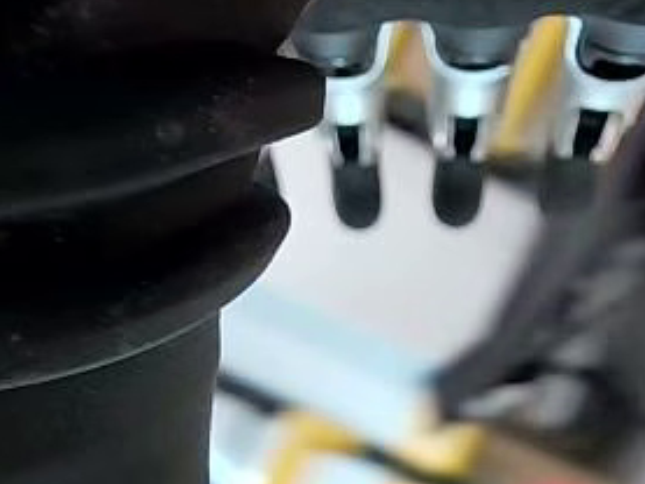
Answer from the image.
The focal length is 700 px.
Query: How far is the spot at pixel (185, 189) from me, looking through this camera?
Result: 6.4 centimetres or so.
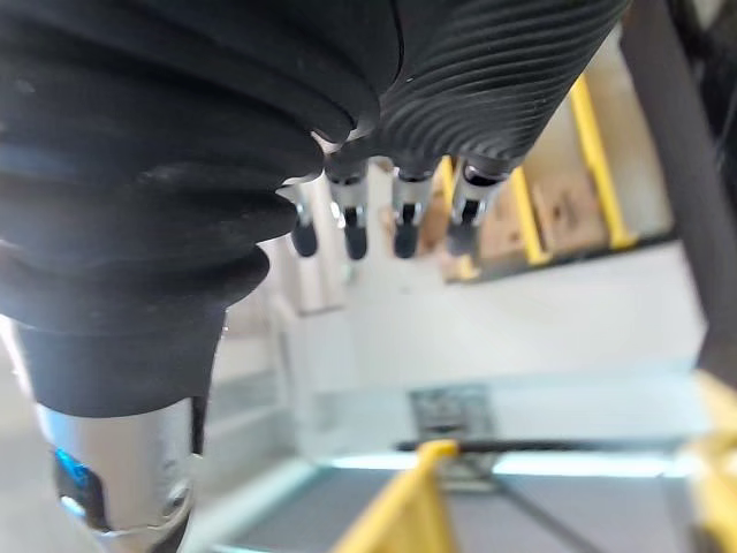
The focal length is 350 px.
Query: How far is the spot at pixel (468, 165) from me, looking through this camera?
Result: 14.9 centimetres or so.
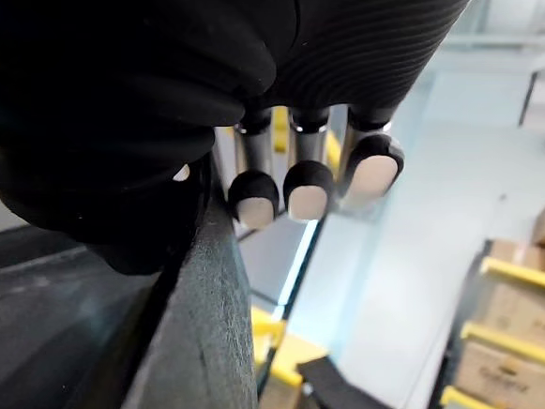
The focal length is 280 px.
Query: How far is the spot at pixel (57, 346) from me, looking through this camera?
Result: 12.1 centimetres or so.
